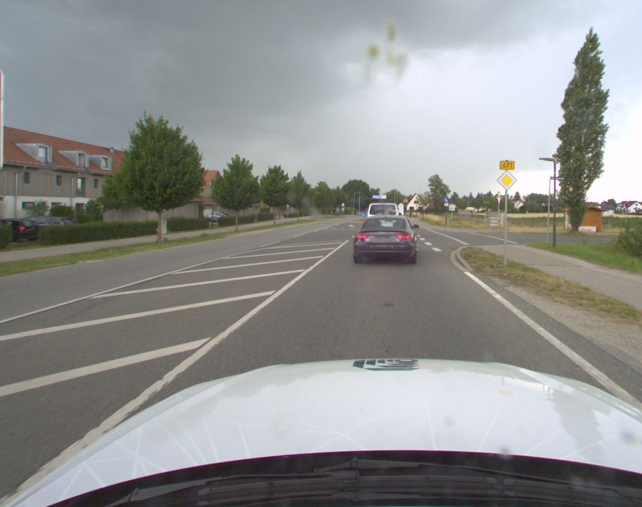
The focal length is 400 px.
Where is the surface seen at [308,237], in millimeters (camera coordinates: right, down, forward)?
(-568, -932, 23185)

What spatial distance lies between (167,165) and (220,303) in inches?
750

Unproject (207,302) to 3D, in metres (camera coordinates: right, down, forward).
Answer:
(-1.83, 0.77, 7.22)

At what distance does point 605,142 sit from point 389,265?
84.8 ft

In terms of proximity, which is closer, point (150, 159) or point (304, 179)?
point (150, 159)

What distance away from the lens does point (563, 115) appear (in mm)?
27217

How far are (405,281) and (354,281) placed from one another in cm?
110

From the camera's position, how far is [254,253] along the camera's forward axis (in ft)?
50.1

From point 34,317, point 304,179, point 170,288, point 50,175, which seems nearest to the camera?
point 34,317

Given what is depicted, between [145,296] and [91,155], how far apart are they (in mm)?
52154

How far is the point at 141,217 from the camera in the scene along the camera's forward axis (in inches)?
1542

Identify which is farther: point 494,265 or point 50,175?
point 50,175

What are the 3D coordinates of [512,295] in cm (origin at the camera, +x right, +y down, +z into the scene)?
(340, 73, 675)

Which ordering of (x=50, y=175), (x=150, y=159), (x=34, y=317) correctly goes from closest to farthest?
(x=34, y=317)
(x=150, y=159)
(x=50, y=175)

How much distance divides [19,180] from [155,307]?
145 ft

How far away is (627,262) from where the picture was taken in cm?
1121

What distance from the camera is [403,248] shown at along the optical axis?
10.4m

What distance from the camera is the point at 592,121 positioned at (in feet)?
83.9

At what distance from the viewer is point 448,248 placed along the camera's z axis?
615 inches

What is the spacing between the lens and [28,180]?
43.3 m

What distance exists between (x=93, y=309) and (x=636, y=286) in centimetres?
1071

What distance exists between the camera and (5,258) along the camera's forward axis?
19.8 m

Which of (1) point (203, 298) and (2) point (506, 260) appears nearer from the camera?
(1) point (203, 298)
